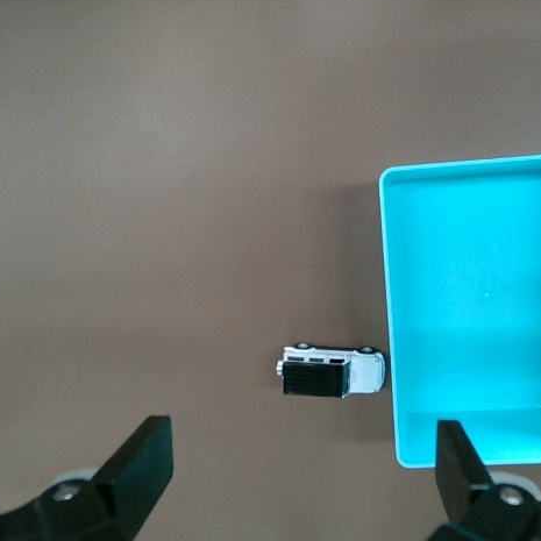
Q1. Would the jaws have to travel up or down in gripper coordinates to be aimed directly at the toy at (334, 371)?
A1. Down.

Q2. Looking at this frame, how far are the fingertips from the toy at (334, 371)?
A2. Approximately 0.370 m.

